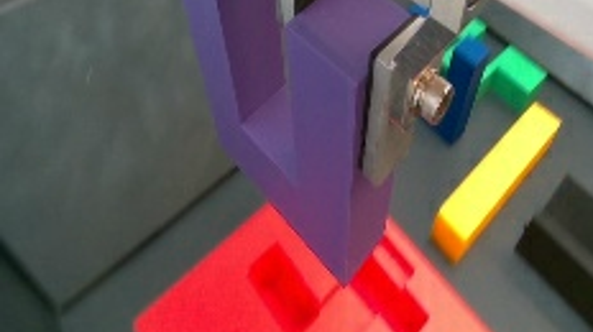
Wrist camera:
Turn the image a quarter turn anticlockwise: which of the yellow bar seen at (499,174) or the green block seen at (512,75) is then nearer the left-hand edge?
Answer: The green block
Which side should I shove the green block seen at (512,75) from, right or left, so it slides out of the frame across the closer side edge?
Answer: Left
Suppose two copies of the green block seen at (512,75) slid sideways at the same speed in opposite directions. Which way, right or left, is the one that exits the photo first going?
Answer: Right
